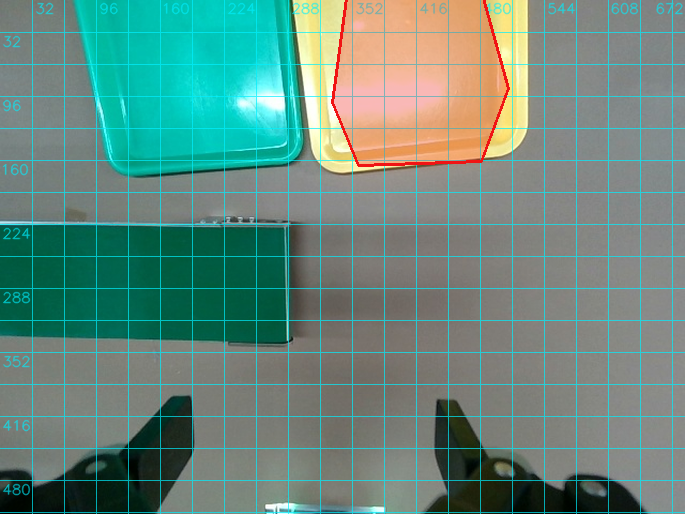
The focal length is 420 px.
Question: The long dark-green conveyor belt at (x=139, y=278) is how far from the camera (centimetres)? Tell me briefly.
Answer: Close to 51.5 centimetres.

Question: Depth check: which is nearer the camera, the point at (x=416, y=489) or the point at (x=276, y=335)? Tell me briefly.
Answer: Pretty sure it's the point at (x=276, y=335).

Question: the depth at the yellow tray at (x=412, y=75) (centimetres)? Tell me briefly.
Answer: 51.2 centimetres, roughly.

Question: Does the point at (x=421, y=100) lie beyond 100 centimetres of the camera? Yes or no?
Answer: No

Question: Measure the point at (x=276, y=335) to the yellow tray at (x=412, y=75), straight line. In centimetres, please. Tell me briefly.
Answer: Estimated: 36.8 centimetres.

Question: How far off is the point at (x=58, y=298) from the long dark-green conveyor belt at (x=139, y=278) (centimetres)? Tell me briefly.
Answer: About 11.2 centimetres, straight-line.

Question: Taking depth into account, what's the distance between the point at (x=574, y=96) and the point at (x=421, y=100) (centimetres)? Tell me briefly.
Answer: Estimated: 19.0 centimetres.

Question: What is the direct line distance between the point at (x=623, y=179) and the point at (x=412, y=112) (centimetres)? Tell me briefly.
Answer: Straight line: 28.9 centimetres.

